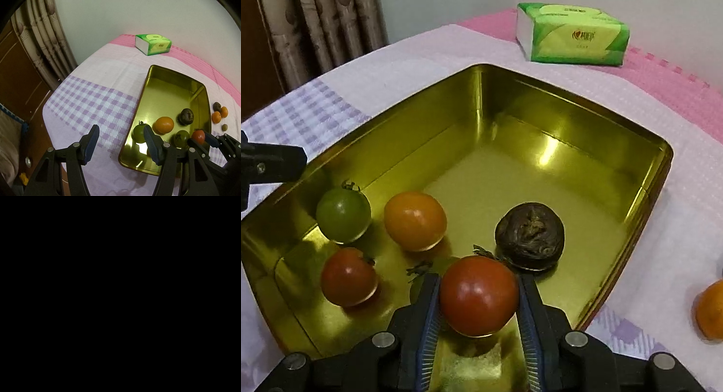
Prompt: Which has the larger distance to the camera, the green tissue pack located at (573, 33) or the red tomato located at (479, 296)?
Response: the green tissue pack

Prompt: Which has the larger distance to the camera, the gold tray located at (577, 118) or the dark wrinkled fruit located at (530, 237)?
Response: the gold tray

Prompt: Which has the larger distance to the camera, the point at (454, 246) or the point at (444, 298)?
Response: the point at (454, 246)

